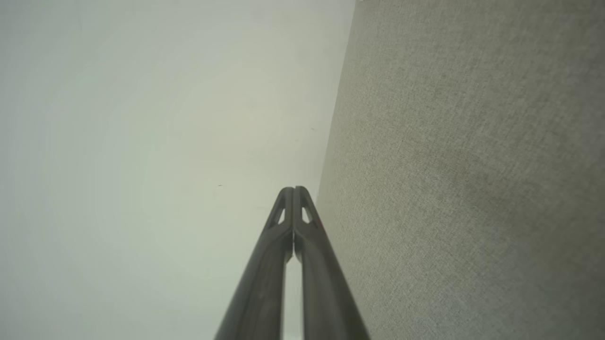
| the point at (404, 157) depth value (cm) | 20.3 |
| sensor-to-point at (440, 21) distance (cm) | 17.0 |
| the point at (369, 299) to the point at (420, 286) dist (cm) | 8.4 |
| camera depth of the point at (369, 299) (cm) | 24.5 |
